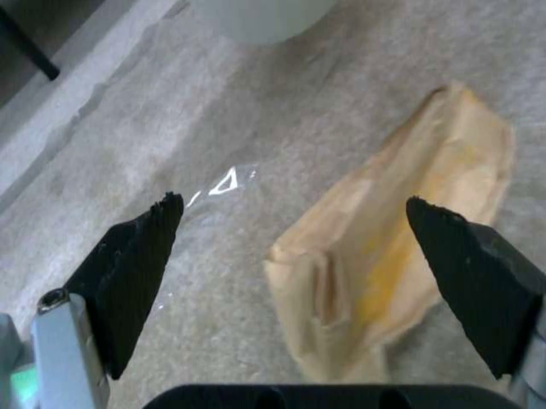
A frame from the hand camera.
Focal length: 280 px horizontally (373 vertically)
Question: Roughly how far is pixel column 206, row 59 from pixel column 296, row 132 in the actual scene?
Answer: 0.20 meters.

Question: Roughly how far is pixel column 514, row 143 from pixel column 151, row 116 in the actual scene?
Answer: 0.40 meters.

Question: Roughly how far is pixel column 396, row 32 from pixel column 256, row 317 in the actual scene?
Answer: 0.25 meters.

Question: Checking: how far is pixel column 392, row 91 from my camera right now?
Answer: 0.26 meters.

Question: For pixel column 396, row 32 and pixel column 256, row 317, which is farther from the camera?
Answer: Pixel column 396, row 32.

